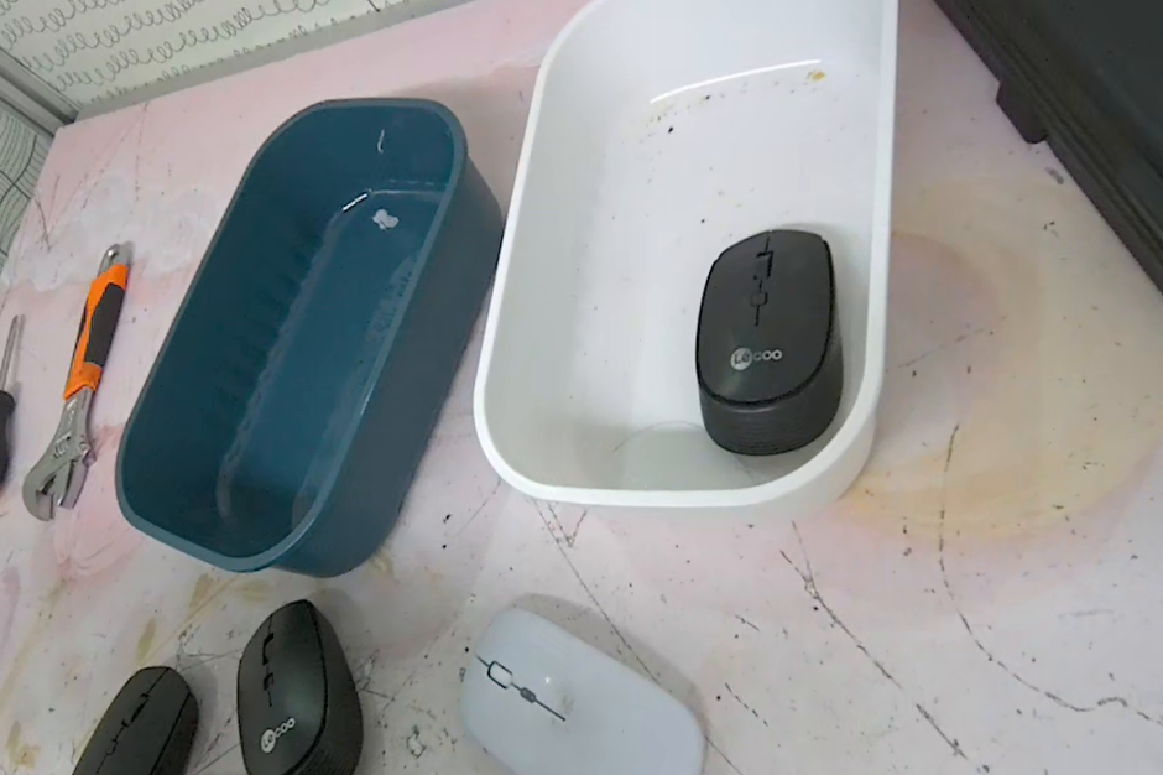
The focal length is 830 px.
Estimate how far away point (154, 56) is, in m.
0.723
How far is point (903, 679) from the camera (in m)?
0.302
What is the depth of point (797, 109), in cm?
40.2
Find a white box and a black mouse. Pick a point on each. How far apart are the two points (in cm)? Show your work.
White box: pixel (668, 43), depth ~ 41.3 cm
Black mouse: pixel (765, 336), depth ~ 34.0 cm
Difference in the image plane ~ 14.7 cm
Depth difference = 41.3 - 34.0 = 7.3 cm
Total distance = sqrt(difference in the image plane**2 + depth difference**2) = sqrt(14.7**2 + 7.3**2) = 16.4 cm
